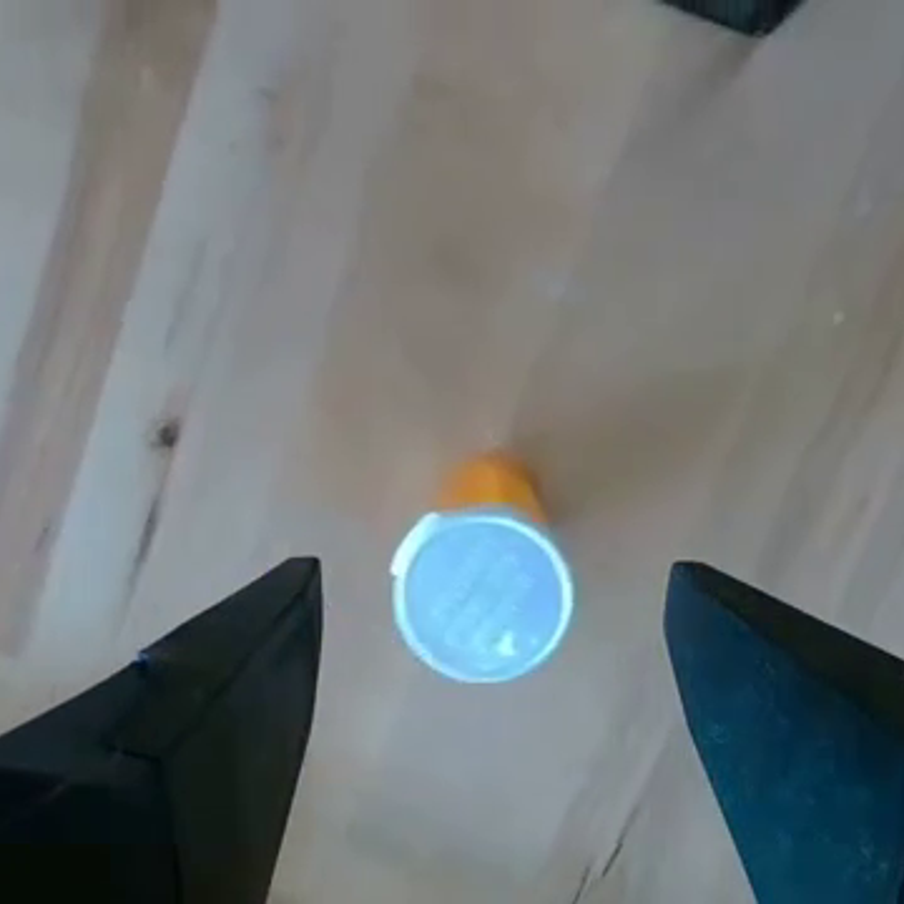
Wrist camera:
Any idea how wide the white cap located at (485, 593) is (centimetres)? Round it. About 3 centimetres.
